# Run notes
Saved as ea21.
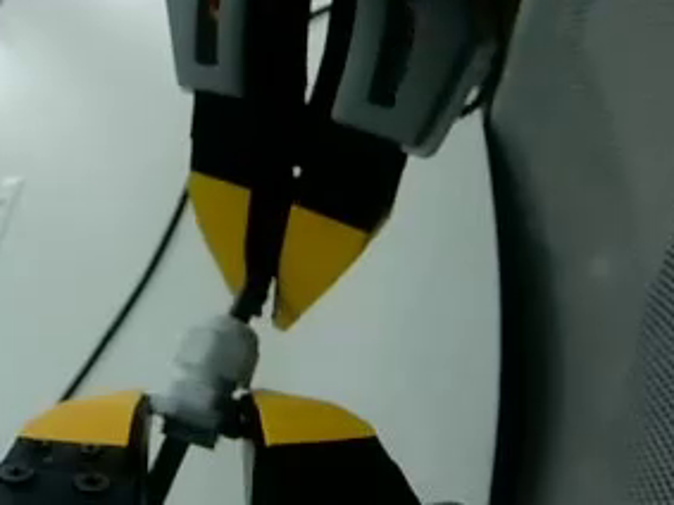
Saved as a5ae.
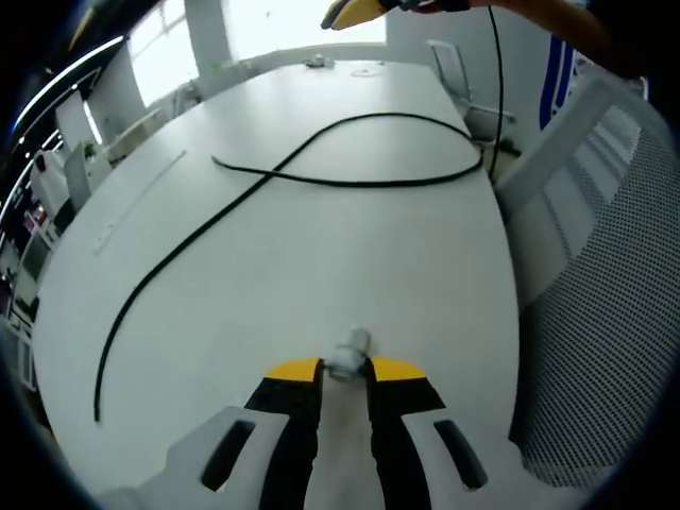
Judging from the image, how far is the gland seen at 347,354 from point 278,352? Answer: 5.2 cm
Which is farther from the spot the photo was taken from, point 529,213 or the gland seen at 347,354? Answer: point 529,213
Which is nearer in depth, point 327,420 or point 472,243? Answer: point 327,420
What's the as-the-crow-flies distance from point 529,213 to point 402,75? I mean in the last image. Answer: 91.5 cm
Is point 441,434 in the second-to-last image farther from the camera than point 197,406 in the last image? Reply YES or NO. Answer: YES
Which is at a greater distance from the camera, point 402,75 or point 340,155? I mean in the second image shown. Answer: point 402,75
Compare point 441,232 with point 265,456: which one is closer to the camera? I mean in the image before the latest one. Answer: point 265,456
